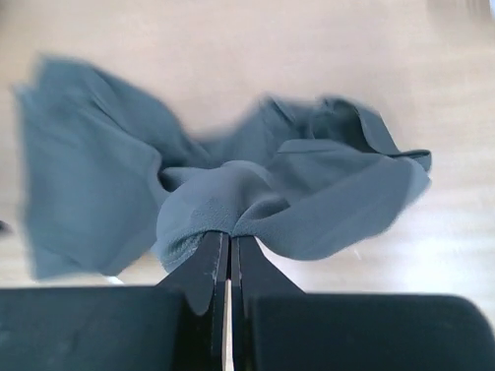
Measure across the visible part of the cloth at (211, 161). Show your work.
Real size ≈ 49.4 cm
Edges: (26, 169), (428, 152)
Size in the image = √((428 - 26)² + (169 - 152)²) = 402 px
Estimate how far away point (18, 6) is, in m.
0.55
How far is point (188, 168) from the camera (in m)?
0.43
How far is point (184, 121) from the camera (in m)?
0.48
